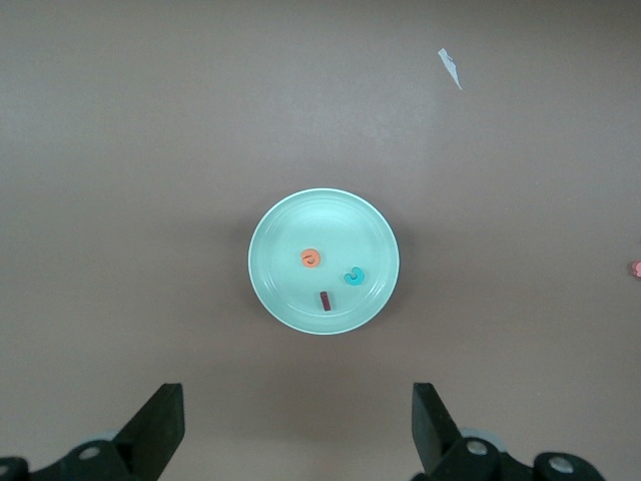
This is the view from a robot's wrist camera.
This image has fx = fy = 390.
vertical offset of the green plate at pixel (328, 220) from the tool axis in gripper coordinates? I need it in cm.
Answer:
It's 6.3 cm up.
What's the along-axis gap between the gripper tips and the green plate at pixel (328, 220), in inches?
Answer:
Still 14.2 in.
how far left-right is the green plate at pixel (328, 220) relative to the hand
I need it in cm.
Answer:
About 1.6 cm to the right.
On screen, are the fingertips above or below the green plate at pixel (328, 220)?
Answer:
The fingertips appear below the green plate at pixel (328, 220) in the picture.
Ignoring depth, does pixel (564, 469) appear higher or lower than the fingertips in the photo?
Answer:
Pixel (564, 469) is lower in the photo.
